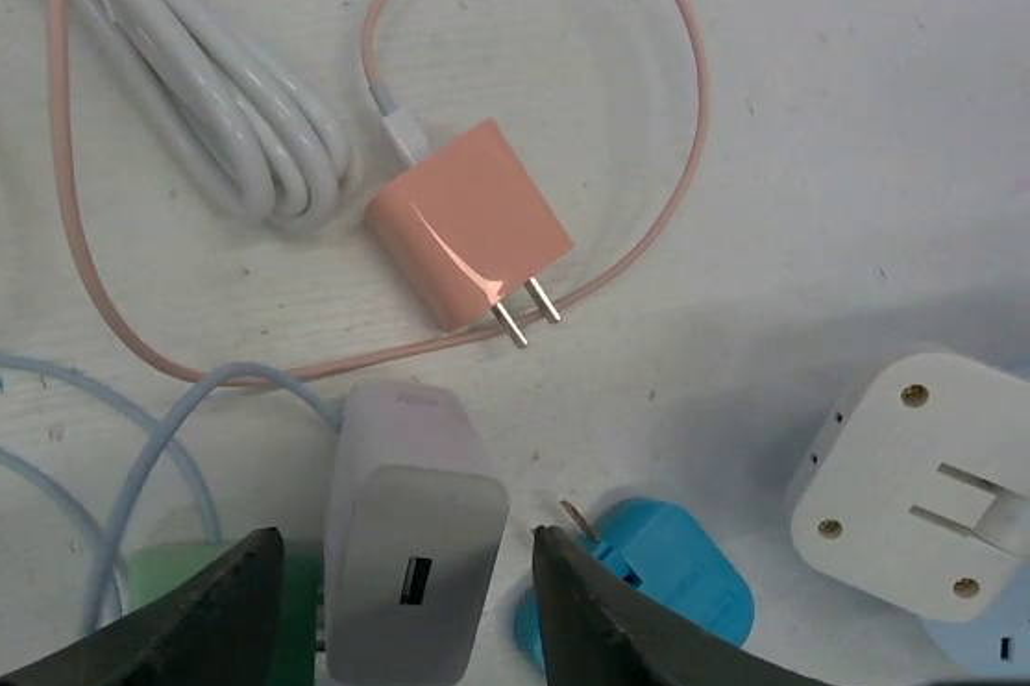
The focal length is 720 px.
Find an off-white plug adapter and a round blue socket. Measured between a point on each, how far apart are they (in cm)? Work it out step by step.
Off-white plug adapter: pixel (908, 503), depth: about 17.9 cm
Round blue socket: pixel (653, 542), depth: about 21.4 cm
Offset across the image: about 5.7 cm
Depth offset = 21.4 - 17.9 = 3.5 cm
Total distance = sqrt(offset across the image^2 + depth offset^2) = sqrt(5.7^2 + 3.5^2) = 6.7 cm
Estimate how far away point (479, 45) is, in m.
0.218
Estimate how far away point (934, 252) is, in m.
0.260
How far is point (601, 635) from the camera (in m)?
0.090
